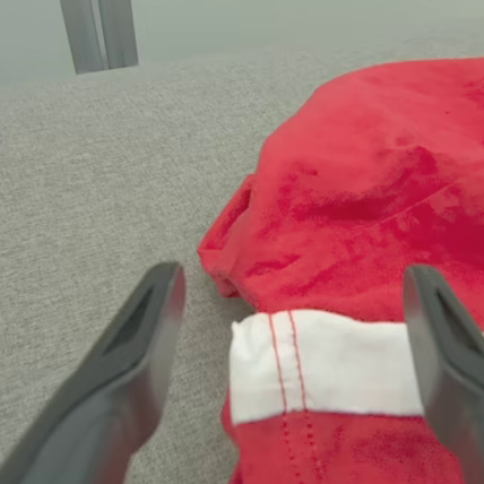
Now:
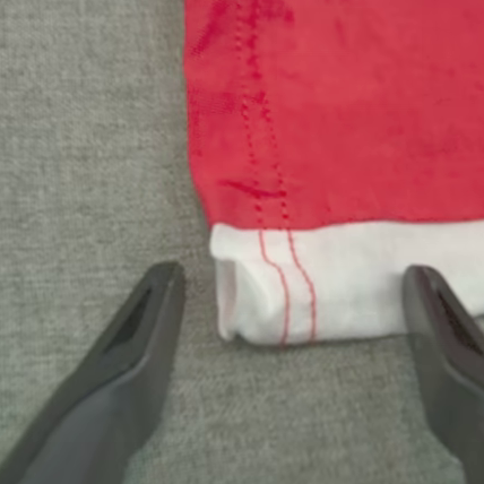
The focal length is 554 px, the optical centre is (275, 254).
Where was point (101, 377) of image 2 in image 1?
on the gripper
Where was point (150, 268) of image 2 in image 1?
moved
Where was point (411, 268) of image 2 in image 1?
moved
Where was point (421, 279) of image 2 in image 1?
on the gripper
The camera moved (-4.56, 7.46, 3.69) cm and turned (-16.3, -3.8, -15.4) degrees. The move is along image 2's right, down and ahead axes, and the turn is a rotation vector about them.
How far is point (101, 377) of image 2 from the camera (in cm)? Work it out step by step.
In image 1: it moves with the camera, so can't triangulate
Estimated depth ≈ 7.7 cm
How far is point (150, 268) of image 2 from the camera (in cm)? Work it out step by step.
In image 1: it moved, so can't triangulate
Estimated depth ≈ 9.5 cm
